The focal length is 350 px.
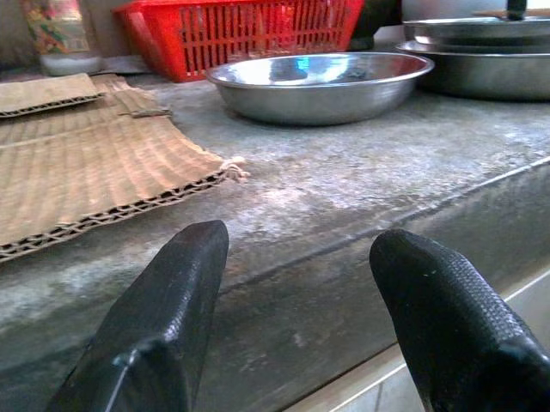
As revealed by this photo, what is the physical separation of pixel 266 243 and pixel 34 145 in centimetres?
16.3

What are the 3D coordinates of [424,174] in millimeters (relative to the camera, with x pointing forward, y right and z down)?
(150, 63, -13)

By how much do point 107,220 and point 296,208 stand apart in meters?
0.064

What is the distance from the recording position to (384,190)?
0.140 metres

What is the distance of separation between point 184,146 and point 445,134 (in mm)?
142

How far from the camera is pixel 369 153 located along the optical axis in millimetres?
175

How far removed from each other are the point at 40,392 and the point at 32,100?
0.925 ft

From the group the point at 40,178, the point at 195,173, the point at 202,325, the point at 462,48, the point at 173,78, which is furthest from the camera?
the point at 173,78

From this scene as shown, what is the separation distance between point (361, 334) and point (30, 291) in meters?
0.118

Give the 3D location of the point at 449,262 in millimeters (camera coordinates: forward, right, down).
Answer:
(72, 35, 12)

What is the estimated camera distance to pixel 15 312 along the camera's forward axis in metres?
0.090

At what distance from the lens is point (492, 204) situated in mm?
151

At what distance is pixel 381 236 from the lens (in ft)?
0.352

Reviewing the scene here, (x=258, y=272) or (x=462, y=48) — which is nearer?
(x=258, y=272)

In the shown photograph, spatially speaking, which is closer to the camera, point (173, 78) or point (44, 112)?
point (44, 112)

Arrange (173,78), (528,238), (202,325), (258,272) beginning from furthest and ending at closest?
(173,78)
(528,238)
(258,272)
(202,325)

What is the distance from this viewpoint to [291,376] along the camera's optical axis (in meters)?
0.134

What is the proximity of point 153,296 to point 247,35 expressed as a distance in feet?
1.299

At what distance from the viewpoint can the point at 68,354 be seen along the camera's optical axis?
8.6cm

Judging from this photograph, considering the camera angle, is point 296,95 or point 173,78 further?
point 173,78

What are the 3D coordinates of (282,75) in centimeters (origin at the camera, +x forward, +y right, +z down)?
(30.4, 0.4, -11.2)

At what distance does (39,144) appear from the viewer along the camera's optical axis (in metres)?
0.197

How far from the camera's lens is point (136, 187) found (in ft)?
0.439
